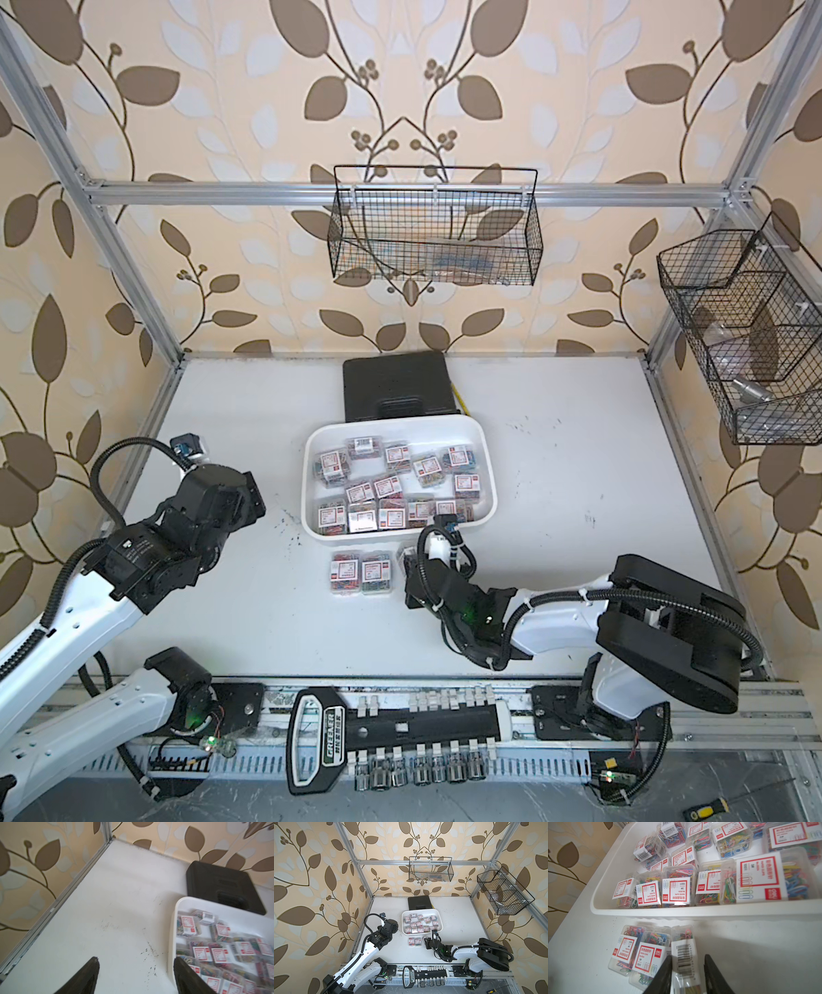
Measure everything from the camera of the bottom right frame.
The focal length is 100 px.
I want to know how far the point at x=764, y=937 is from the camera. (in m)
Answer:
Maybe 0.111 metres.
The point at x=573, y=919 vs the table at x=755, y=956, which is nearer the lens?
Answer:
Pretty sure it's the table at x=755, y=956.
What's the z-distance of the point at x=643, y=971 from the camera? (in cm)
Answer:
About 12.7 centimetres.
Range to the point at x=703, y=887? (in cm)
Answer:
Roughly 13.6 centimetres from the viewpoint.
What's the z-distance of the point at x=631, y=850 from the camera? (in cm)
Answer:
Looks like 25.1 centimetres.
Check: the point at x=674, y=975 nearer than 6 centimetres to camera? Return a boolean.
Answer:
false
